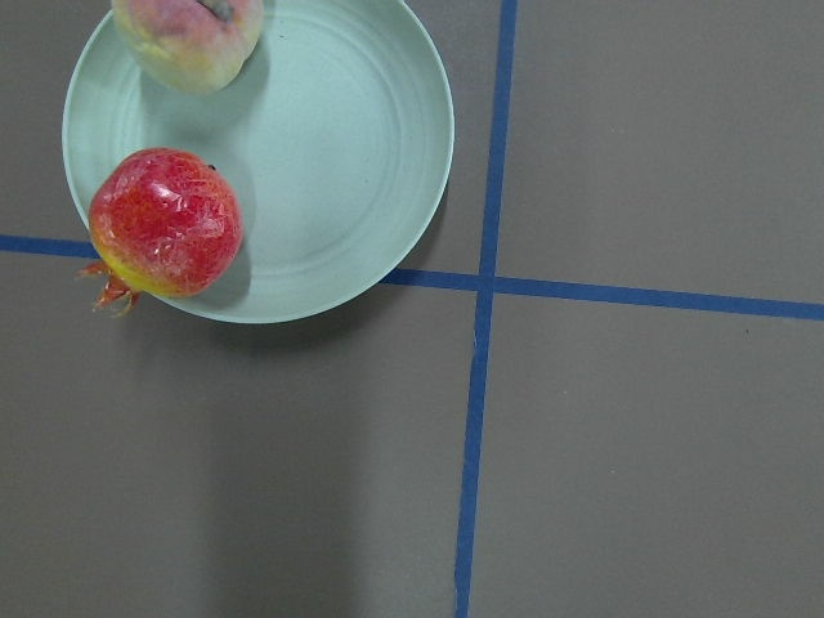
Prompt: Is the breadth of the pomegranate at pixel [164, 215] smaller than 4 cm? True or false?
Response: False

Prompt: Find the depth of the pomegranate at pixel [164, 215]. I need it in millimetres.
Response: 299 mm

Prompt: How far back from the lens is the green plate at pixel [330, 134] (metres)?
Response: 0.376 m

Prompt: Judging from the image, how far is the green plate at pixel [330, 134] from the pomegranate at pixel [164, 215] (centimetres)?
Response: 12.4 cm

